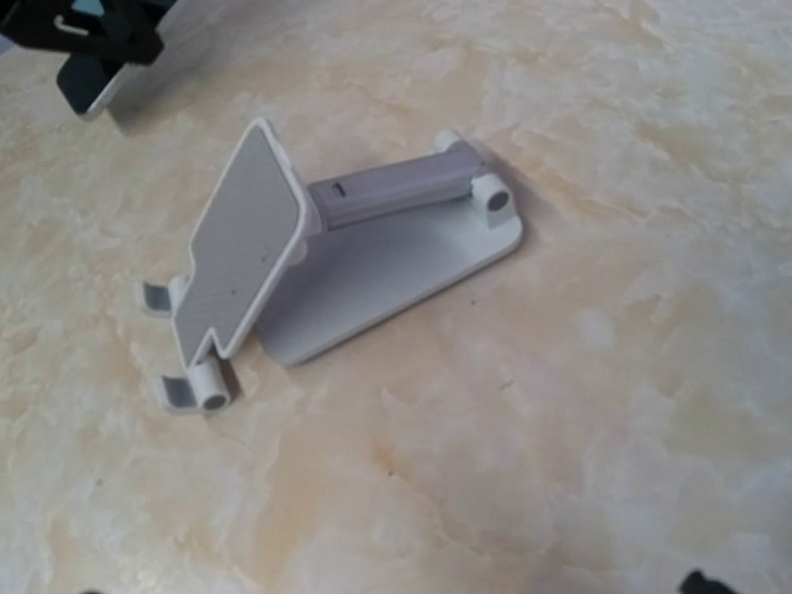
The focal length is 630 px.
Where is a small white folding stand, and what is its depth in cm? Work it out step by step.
Location: (443, 213)
Endpoints: (149, 313), (464, 142)
Apparent span = sqrt((464 - 149)**2 + (313 - 142)**2) = 358 px
Real span ~ 14.9 cm
Depth = focal length * real span / apparent span = 630 * 14.9 / 358 = 26.2 cm
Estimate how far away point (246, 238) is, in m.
0.213
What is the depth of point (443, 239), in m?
0.246
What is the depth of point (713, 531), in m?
0.167
